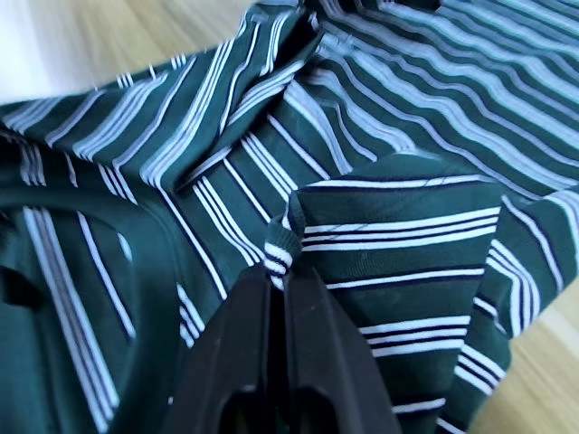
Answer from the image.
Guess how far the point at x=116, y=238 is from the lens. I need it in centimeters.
around 13.1 cm

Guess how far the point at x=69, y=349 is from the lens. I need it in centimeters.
around 11.4 cm

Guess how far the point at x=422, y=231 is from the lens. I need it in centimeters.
around 10.8 cm

